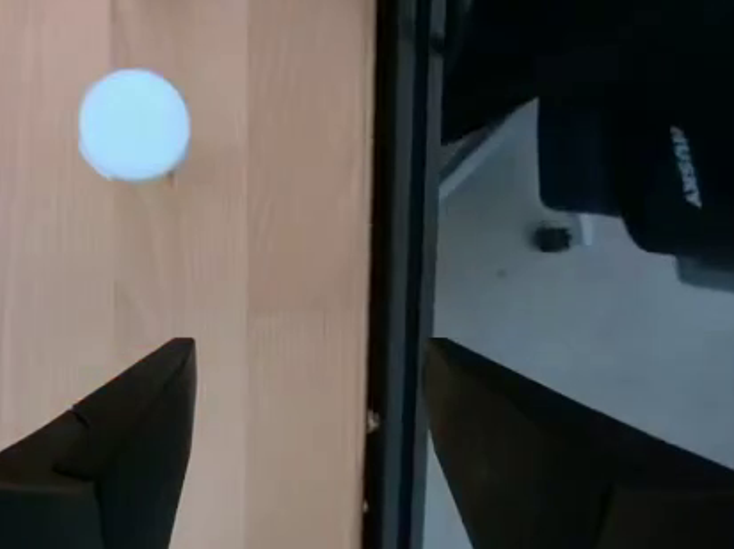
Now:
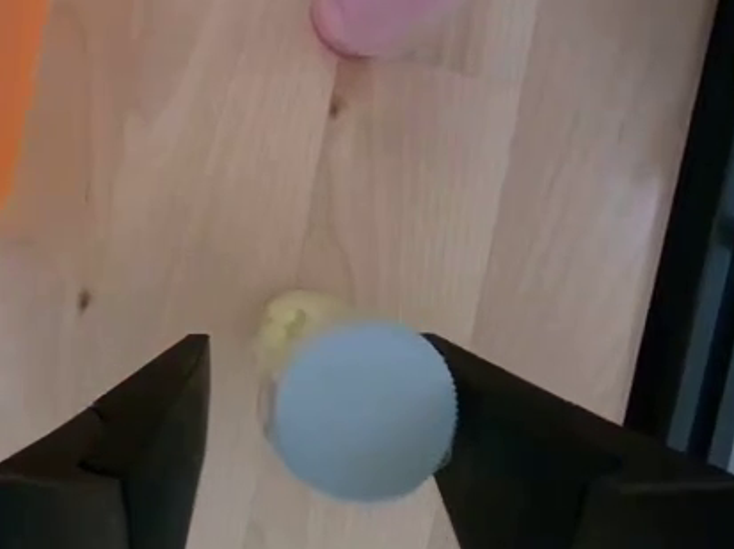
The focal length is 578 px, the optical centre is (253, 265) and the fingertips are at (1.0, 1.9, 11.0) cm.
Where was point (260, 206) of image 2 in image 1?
[74, 53]
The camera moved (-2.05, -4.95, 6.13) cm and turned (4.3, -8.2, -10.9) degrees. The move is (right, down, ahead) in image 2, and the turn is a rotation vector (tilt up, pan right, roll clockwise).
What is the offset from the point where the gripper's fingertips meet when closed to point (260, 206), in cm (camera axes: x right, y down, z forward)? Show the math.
In image 1: (74, 53)
Lens distortion: small
Without the rotation = (74, 53) rotated by (-4.3, 8.2, 10.9) degrees = (201, 85)
Parallax in y = 85 - 206 = -121 px
Pixels from centre = 85 - 265 = -180 px
Depth = (focal length · move down - pixels from centre · move ahead) / parallax = (578 · (-4.95) - (-180) · 6.13) / (-121) = (-2861.1 - (-1103.4)) / (-121) = -1757.7 / (-121) = 14.5 cm
Right of the camera = (x - centre x) · depth / focal length = (260 - 253) · 14.5 / 578 = 0.2 cm
Down from the camera = (y - centre y) · depth / focal length = (206 - 265) · 14.5 / 578 = -1.5 cm
Offset = (right, down, depth) - fingertips = (0.2, -1.5, 14.5) - (1.0, 1.9, 11.0) = (-0.8, -3.4, 3.5) cm
Between the fingers? no
